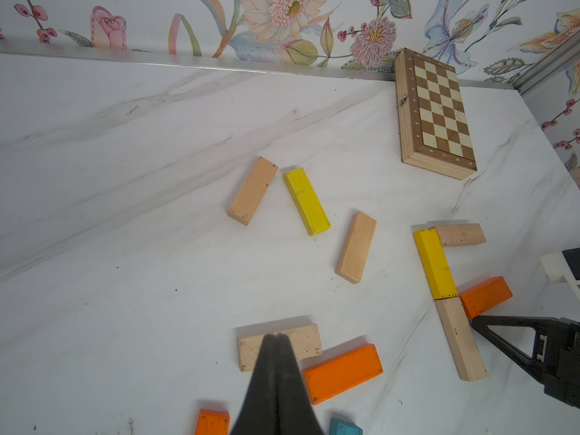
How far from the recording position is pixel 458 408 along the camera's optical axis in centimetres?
30.9

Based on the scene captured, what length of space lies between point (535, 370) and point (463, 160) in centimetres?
28.0

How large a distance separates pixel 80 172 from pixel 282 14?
0.363 m

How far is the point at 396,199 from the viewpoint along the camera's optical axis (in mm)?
390

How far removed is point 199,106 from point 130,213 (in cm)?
17.4

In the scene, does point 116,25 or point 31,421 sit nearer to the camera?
point 31,421

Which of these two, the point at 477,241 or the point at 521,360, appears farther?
the point at 477,241

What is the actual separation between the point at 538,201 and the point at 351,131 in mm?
386

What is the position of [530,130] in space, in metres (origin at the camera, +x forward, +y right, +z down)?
(0.566, 0.527, -0.180)

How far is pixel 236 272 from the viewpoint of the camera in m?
0.285

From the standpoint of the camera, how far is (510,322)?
31.0 cm

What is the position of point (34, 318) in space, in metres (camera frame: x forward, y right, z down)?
(0.217, -0.240, 0.089)

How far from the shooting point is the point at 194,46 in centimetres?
38.8

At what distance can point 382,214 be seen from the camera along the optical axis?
0.374 meters

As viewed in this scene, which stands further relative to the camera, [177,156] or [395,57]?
[395,57]

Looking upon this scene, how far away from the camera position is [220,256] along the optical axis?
286mm

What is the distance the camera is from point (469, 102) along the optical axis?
0.540 metres

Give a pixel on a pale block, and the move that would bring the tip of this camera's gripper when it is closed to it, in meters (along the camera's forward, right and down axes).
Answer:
[303, 340], offset (0.172, 0.019, 0.076)
